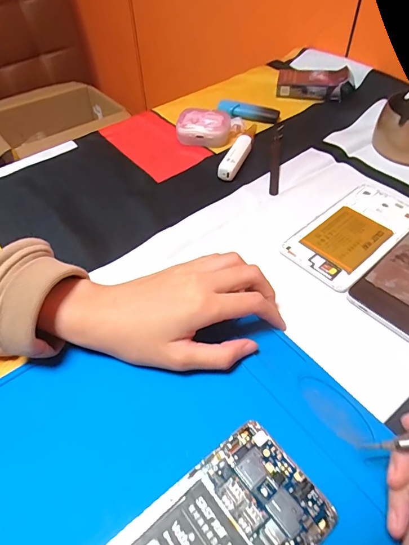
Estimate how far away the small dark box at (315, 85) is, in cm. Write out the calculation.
Opposite edges: (276, 84), (353, 83)
Physical span parallel to the image plane ≈ 11.2 cm
Apparent span = sqrt((353 - 276)^2 + (84 - 83)^2) = 77 px
Focal length ≈ 370 px
Depth = focal length * physical span / apparent span = 370 * 11.2 / 77 = 53.8 cm
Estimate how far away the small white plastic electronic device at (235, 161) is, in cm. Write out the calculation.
Opposite edges: (248, 135), (221, 180)
Physical span parallel to the image plane ≈ 6.0 cm
Apparent span = sqrt((248 - 221)^2 + (180 - 135)^2) = 52 px
Depth = focal length * physical span / apparent span = 370 * 6.0 / 52 = 42.7 cm
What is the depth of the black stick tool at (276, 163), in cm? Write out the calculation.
Opposite edges: (278, 122), (272, 196)
Physical span parallel to the image plane ≈ 8.7 cm
Apparent span = sqrt((278 - 272)^2 + (196 - 122)^2) = 74 px
Depth = focal length * physical span / apparent span = 370 * 8.7 / 74 = 43.5 cm
